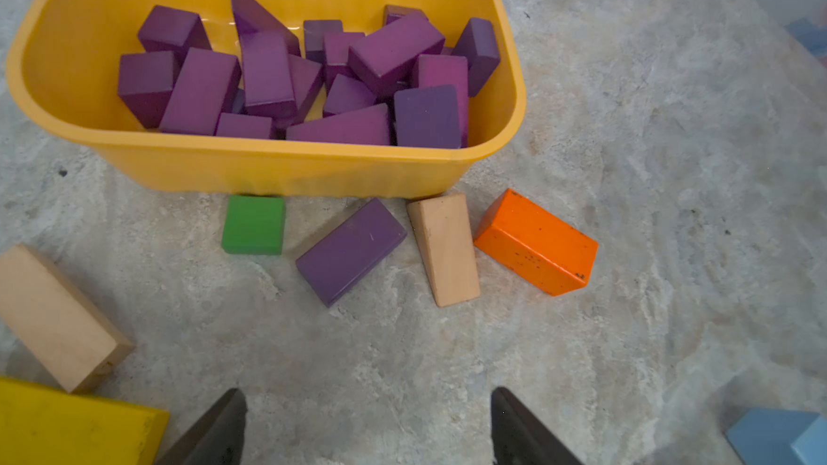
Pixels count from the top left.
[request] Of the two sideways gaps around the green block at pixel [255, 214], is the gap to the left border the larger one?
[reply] no
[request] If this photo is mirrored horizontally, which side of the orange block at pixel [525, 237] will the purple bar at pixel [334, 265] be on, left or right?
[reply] right
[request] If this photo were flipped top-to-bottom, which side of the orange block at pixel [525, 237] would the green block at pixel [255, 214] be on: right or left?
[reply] left
